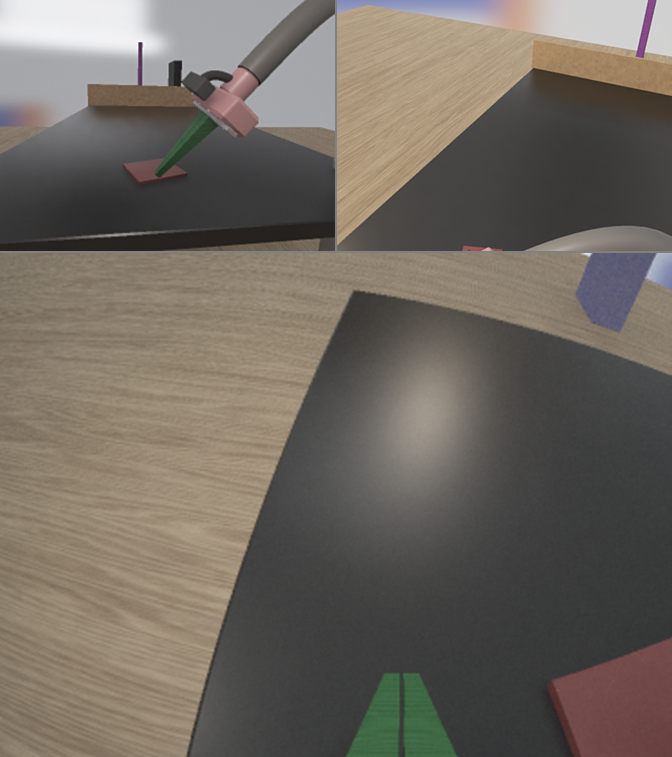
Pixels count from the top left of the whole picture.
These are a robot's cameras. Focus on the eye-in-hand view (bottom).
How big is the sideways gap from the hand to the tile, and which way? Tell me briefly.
Something like 11.9 cm to the right.
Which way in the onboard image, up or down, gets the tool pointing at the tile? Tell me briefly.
The gripper should go down.
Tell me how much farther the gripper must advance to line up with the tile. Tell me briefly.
About 3.9 cm.
